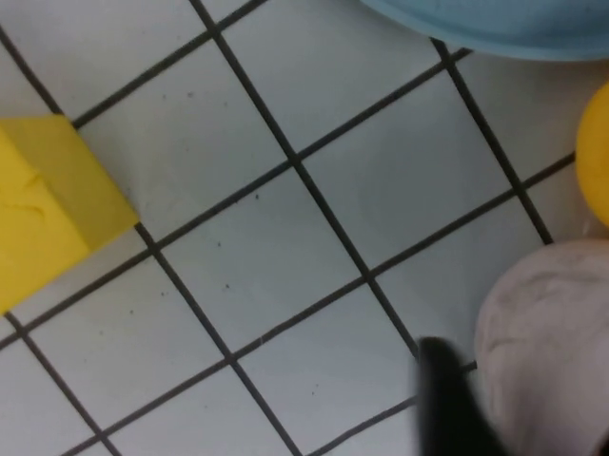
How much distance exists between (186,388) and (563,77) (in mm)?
153

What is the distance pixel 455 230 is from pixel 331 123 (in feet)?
0.168

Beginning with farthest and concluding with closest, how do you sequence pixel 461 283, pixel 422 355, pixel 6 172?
pixel 461 283 > pixel 6 172 > pixel 422 355

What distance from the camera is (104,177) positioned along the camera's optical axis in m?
0.176

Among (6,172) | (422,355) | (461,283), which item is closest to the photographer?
(422,355)

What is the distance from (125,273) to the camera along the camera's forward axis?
0.185 metres

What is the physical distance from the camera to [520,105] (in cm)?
17.6

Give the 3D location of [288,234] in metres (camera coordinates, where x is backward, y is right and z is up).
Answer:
(-0.183, -0.006, 0.000)

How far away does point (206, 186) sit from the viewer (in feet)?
0.591

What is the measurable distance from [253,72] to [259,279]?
64 mm

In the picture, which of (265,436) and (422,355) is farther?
(265,436)

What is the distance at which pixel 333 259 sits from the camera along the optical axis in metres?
0.184

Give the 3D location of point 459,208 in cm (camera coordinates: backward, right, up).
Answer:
(-18.1, 4.8, 0.8)

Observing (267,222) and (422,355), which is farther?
(267,222)

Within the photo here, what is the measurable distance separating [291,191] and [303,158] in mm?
11

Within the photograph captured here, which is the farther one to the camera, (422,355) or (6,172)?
(6,172)

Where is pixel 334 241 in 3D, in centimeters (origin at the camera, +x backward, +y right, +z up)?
(-18.3, 0.9, -0.2)

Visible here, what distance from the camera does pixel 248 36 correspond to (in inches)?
6.81

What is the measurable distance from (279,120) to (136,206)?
52 mm

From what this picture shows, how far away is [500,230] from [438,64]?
55mm

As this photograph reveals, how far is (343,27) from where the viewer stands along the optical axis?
0.566ft

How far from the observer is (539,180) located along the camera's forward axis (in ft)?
0.589

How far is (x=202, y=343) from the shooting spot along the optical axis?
0.189 meters
